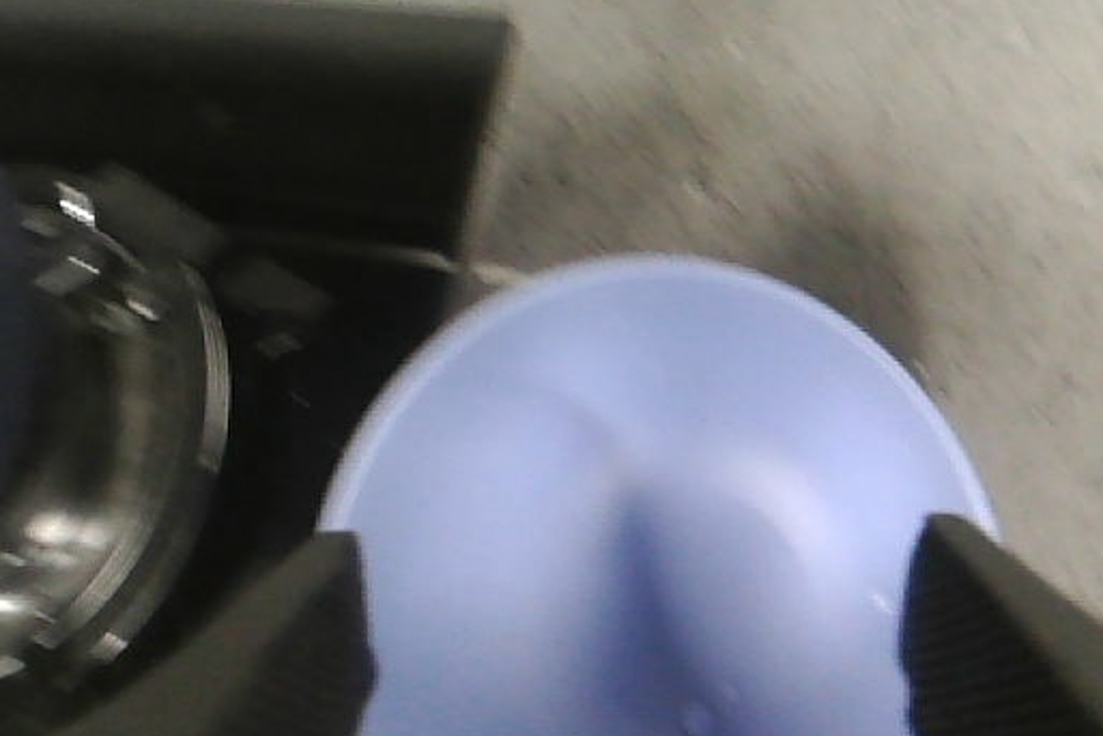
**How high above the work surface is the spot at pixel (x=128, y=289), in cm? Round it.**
Approximately 2 centimetres.

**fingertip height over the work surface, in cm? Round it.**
Approximately 18 centimetres.

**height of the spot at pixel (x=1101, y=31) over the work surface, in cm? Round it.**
Approximately 0 centimetres.

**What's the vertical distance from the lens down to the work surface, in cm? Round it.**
Approximately 29 centimetres.

